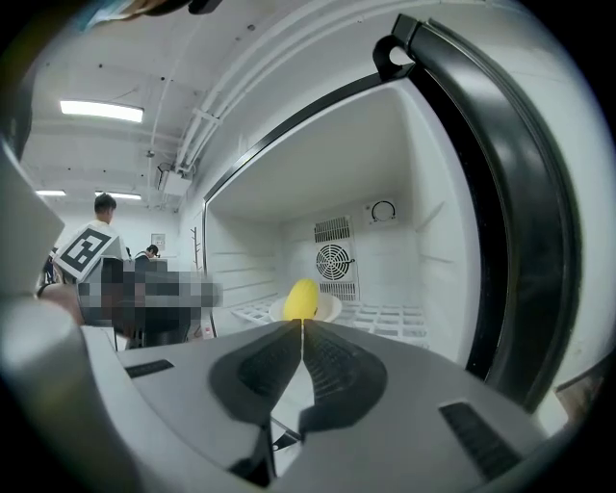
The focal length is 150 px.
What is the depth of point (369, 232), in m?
0.28
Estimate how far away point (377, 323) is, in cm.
17.6
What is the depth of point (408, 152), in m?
0.12
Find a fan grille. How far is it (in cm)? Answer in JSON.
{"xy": [334, 260], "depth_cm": 31.4}
